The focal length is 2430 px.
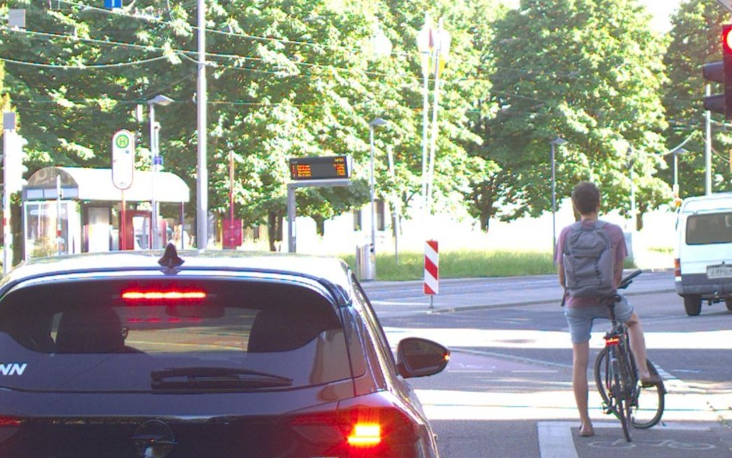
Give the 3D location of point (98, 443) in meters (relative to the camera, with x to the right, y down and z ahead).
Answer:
(-0.77, 0.61, 6.94)

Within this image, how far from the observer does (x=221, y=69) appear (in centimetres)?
7458

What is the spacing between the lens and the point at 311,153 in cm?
7692

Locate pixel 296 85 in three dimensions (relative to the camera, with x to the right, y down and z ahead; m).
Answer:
(-2.24, -4.56, 77.94)

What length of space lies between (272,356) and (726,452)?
1014 cm

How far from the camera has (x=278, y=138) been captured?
76862 millimetres

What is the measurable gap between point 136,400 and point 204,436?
22 centimetres

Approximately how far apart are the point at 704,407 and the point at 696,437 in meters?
3.26

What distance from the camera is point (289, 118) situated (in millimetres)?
75576

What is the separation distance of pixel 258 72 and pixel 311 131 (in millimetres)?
2568

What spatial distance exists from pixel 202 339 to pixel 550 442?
1044cm

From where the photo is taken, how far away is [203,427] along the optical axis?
6.96 meters

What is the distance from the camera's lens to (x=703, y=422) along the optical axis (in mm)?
19850

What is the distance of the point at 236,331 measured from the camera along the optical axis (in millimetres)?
7299

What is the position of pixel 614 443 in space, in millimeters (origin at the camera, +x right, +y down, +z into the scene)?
(1787, 1530, 17452)

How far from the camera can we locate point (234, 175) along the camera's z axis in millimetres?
76234

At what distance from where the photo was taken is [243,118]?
76137 millimetres
